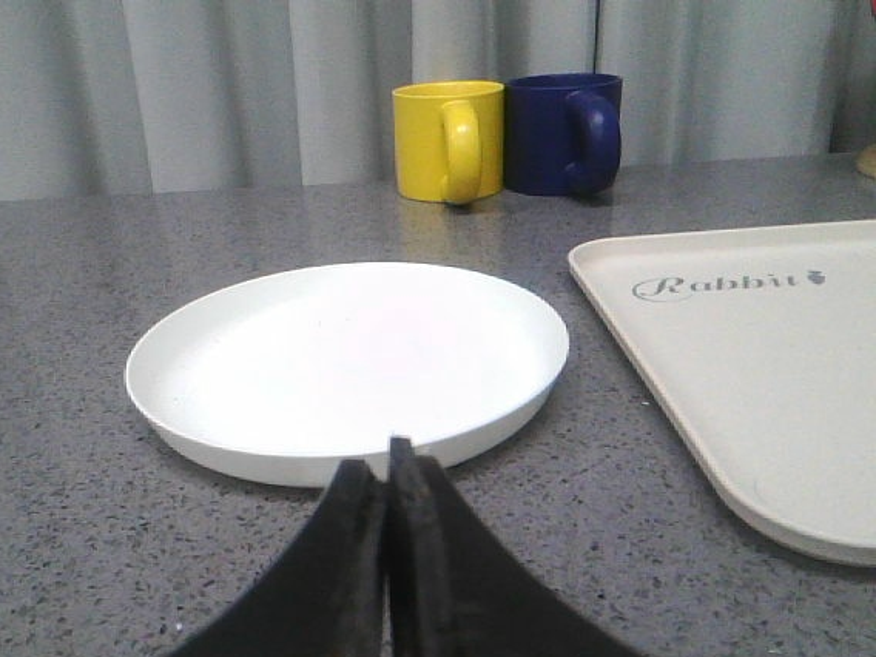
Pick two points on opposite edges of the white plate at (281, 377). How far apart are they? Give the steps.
Real span ~ 17.2 cm
Edge pixels: (135, 404), (567, 337)
Span in the image = sqrt((567 - 135)**2 + (404 - 337)**2) = 437 px
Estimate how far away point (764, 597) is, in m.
0.201
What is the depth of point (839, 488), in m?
0.236
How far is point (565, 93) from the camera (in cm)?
54.5
